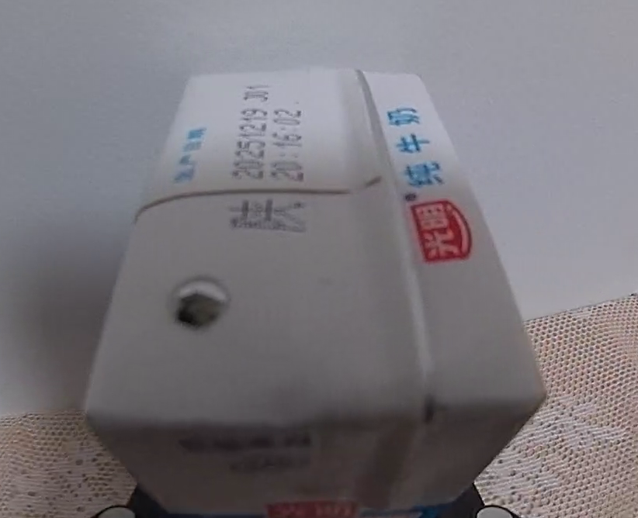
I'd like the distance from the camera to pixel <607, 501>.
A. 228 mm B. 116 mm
B.

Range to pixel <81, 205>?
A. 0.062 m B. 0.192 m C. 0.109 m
C.

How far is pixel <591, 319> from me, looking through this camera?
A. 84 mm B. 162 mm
B.

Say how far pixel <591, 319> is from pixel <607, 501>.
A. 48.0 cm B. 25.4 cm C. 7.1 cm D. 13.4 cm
C.

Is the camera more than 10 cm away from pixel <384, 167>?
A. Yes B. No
B.

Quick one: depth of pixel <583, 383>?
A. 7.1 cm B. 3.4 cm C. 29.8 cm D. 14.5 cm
D.

